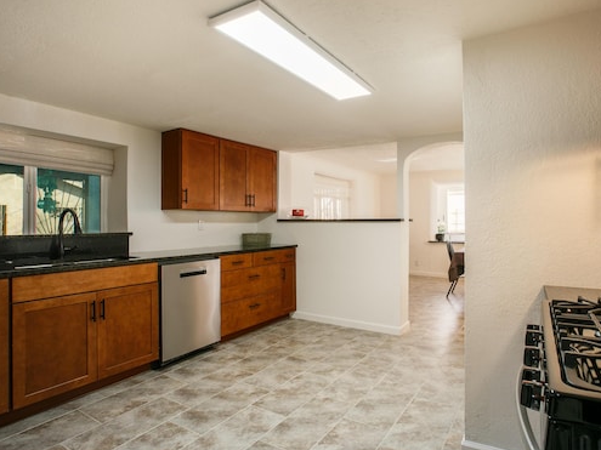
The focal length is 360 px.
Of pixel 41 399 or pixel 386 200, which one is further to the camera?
pixel 386 200

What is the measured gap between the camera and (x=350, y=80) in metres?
2.29

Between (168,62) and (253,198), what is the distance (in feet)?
7.77

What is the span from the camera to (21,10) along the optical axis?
1.70 m

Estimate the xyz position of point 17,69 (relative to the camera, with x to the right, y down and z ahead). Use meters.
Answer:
(-1.71, -0.95, 2.37)

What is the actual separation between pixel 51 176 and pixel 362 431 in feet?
10.6

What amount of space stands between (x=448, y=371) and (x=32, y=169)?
12.4ft

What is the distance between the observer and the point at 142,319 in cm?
300

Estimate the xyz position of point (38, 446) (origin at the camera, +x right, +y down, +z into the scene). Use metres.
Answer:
(-1.39, 1.18, 2.12)

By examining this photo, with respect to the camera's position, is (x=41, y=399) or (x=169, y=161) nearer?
(x=41, y=399)

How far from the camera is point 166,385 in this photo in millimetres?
2821

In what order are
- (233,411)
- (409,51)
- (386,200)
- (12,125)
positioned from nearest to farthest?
(409,51), (233,411), (12,125), (386,200)

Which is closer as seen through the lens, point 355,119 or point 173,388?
point 173,388

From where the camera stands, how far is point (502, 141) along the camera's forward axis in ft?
5.63

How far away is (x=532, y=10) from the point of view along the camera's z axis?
1.51 metres

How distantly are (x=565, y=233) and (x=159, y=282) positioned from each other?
9.41 feet

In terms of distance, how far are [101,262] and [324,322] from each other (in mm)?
2484

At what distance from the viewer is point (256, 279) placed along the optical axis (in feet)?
13.2

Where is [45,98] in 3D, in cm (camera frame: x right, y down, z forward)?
(-189, -95, 289)

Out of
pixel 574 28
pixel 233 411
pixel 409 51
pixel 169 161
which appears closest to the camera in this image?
pixel 574 28

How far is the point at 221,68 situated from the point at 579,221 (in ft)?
6.99

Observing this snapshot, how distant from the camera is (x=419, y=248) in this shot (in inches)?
297

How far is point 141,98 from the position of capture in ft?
9.36
